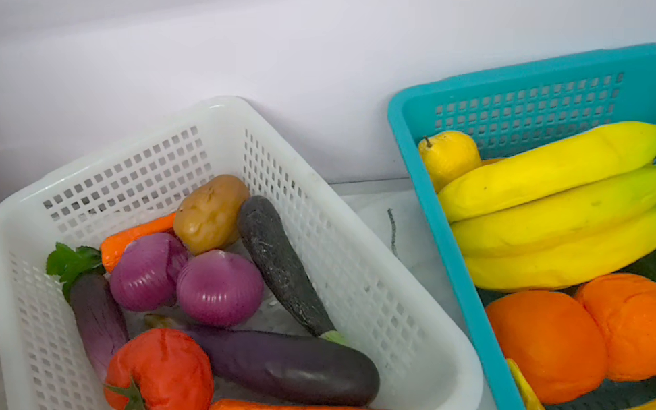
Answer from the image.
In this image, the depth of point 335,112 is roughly 47.5 cm.
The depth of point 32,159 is 48.0 cm.
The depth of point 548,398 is 32.3 cm.
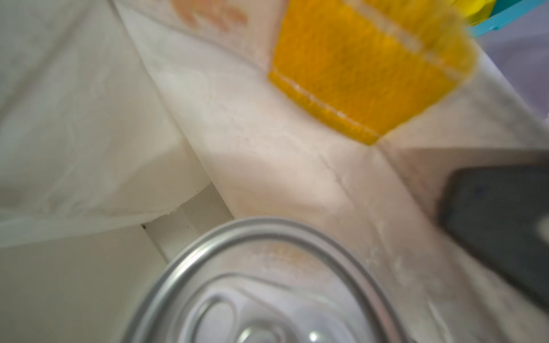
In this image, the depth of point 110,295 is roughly 20.1 cm.
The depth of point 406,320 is 7.0 cm.
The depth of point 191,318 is 8.6 cm.
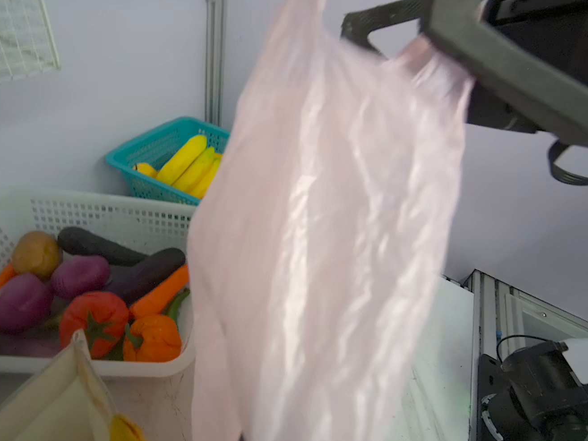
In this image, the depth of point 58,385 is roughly 20.2 cm.
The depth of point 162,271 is 46.6 cm.
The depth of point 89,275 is 41.7 cm.
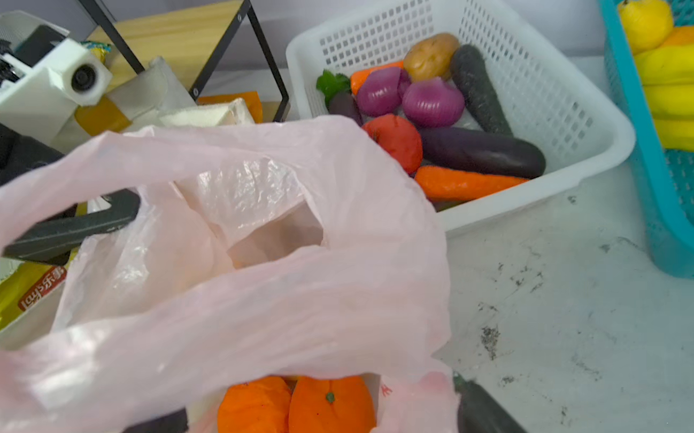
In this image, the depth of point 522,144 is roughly 38.8 cm.
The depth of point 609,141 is 32.0 cm.
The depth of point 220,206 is 21.3 cm.
